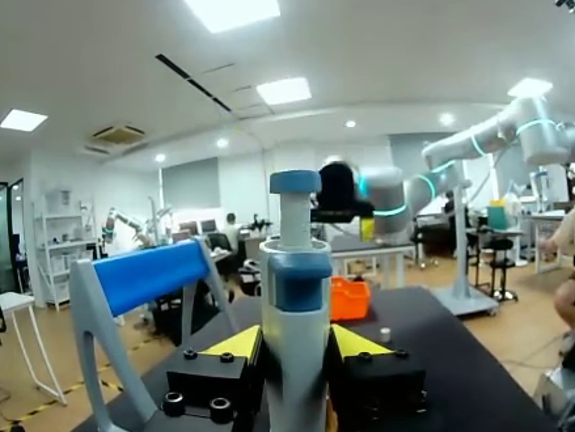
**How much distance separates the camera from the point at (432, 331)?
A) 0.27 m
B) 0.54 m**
B)

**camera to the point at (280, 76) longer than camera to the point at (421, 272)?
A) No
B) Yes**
A)

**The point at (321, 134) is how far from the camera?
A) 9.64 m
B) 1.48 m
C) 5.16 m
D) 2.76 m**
C)

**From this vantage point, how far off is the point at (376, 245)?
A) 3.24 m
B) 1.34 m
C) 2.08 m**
C)

